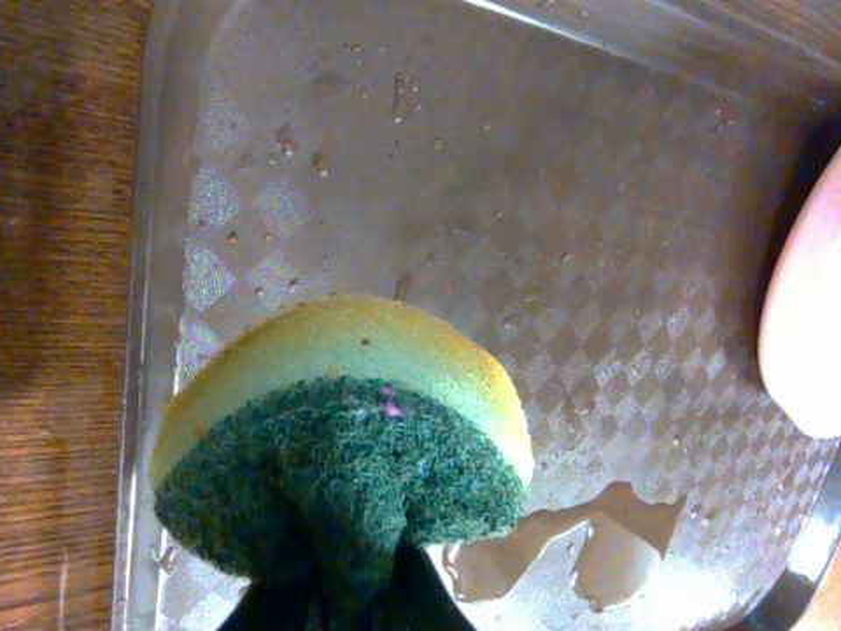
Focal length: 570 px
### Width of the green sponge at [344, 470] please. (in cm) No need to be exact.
3cm

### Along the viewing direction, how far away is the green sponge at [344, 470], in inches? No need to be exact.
3in

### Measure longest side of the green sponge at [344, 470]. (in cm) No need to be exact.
5cm

